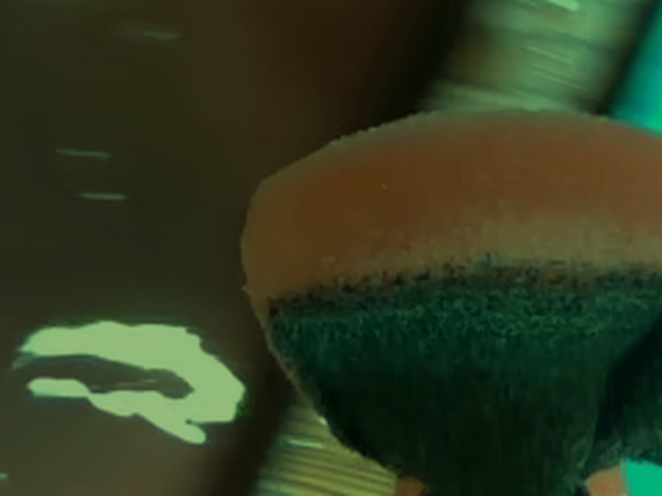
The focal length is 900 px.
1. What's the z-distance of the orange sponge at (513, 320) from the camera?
Maybe 88mm.
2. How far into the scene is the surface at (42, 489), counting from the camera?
Depth: 219mm.
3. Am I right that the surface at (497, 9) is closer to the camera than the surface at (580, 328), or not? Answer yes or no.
No
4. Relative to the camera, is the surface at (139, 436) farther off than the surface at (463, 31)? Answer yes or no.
Yes
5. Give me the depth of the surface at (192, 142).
It's 179mm away.
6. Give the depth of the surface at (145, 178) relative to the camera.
It's about 183mm away.
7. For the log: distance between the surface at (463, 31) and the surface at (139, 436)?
My estimate is 114mm.
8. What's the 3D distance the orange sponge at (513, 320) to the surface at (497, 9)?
Straight line: 94mm.
